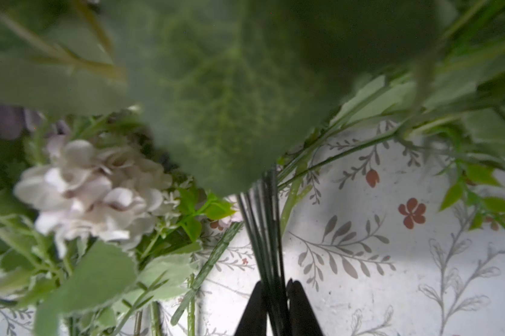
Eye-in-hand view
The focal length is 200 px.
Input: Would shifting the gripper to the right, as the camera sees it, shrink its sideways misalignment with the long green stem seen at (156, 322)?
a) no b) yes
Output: a)
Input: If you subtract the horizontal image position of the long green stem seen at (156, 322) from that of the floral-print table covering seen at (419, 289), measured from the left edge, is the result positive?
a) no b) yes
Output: b)
